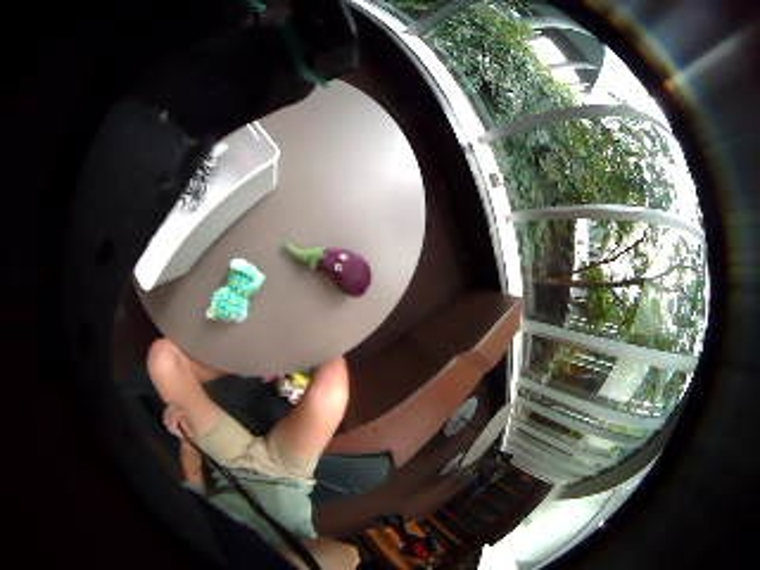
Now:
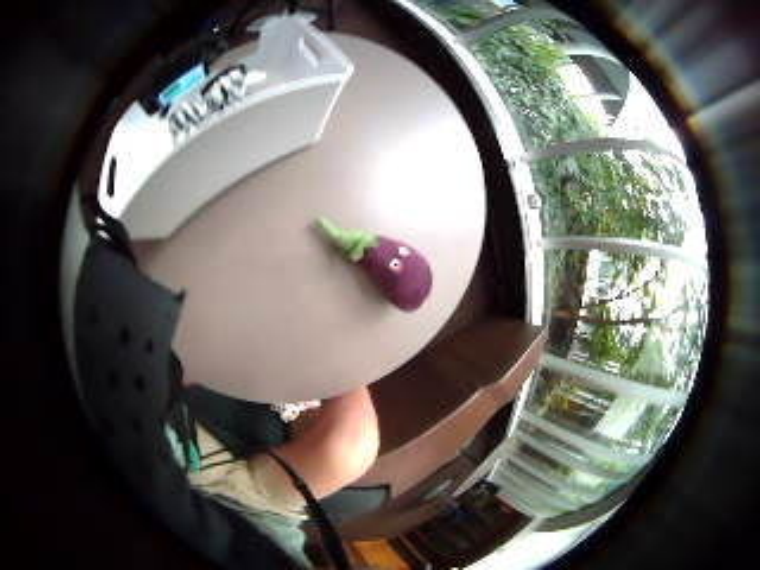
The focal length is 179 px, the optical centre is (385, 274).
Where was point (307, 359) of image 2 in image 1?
[295, 340]
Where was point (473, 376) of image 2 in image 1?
[451, 345]
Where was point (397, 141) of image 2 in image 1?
[335, 168]
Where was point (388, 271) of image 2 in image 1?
[335, 272]
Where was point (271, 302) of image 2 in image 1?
[264, 304]
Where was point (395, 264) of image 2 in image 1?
[338, 267]
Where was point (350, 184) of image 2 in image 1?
[303, 213]
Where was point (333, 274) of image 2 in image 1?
[301, 279]
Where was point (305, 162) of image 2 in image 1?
[268, 204]
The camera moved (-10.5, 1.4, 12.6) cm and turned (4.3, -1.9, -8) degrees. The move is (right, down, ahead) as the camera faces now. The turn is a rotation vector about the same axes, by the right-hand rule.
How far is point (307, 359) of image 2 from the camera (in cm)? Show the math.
Match in image 1: (295, 340)
Lens distortion: too large to triangulate
Depth ≈ 29.2 cm
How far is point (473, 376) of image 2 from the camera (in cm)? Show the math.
Match in image 1: (451, 345)
Lens distortion: too large to triangulate
Depth ≈ 74.1 cm
